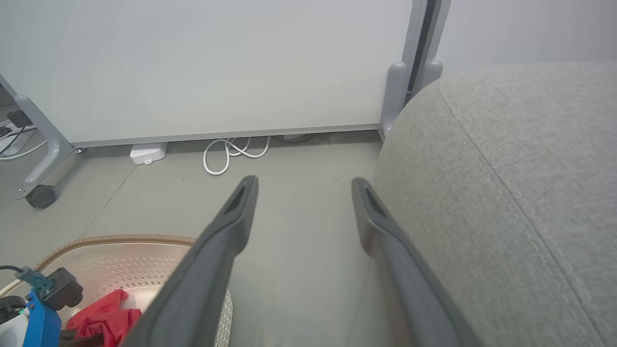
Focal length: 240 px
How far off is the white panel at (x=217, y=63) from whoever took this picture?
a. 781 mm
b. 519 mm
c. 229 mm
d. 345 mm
b
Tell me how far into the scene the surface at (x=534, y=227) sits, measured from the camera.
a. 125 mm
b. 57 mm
a
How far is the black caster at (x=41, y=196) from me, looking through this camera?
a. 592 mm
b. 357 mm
a
